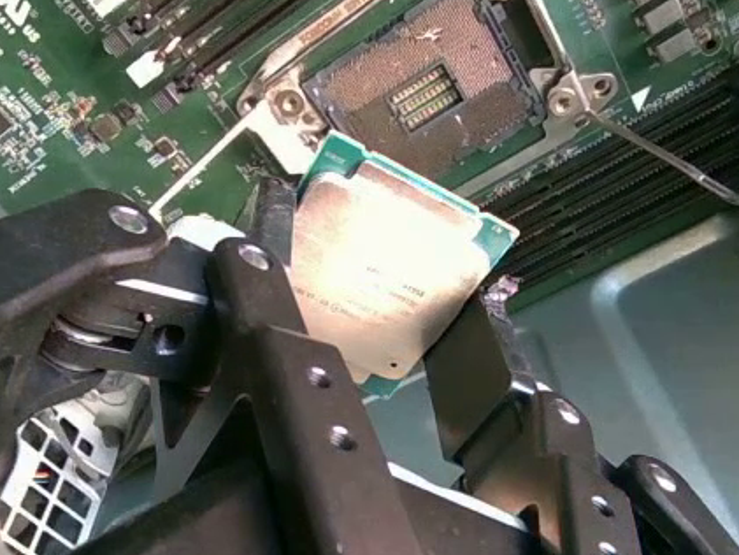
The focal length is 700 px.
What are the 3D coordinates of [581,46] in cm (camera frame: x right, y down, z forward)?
(6.3, -6.9, 21.6)

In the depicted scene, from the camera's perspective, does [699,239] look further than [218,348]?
Yes

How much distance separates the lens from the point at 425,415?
25.8cm

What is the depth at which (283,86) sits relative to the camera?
213 mm

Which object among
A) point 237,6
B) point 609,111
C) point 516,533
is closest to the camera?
point 516,533

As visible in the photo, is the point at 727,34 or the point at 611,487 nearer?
the point at 611,487

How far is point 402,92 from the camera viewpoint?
8.64 inches

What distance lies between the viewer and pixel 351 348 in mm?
155

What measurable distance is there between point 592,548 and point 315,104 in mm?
165

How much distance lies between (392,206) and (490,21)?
0.317ft

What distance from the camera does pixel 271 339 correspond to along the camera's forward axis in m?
0.09

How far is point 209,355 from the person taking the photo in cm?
10.5

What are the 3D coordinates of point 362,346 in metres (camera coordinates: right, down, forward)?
(-0.002, 0.016, 0.155)

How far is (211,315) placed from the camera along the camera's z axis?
10.2 centimetres

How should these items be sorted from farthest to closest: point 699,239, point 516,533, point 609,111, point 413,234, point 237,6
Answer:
point 699,239, point 609,111, point 237,6, point 413,234, point 516,533

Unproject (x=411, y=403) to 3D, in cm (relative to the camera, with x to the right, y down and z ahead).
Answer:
(1.6, 4.8, 26.7)

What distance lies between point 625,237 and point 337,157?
15.1 cm

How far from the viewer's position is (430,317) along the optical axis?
0.15 meters

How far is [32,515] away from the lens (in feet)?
0.85

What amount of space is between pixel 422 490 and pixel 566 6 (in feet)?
0.56

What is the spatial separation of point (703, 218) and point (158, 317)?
0.21m

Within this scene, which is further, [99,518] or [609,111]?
[99,518]

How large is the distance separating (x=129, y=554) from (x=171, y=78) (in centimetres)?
17.4
